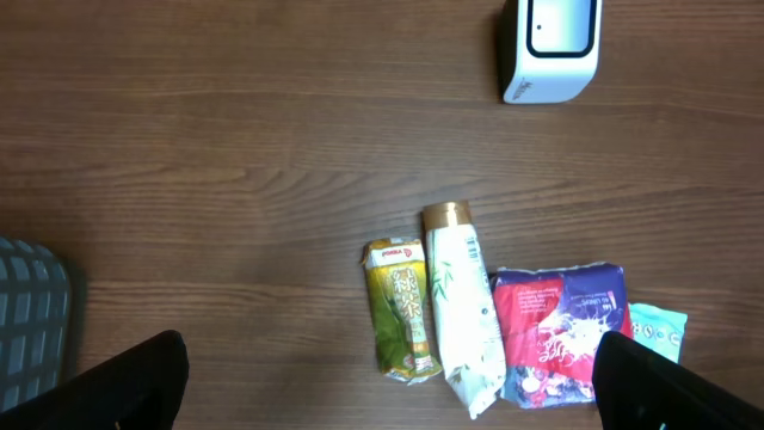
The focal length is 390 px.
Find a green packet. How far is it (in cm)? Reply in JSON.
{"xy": [394, 258], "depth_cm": 37.2}
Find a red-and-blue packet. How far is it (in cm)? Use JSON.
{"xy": [561, 305], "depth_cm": 36.1}
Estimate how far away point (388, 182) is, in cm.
42.9
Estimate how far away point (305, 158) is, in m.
0.426
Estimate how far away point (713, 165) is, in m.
0.463
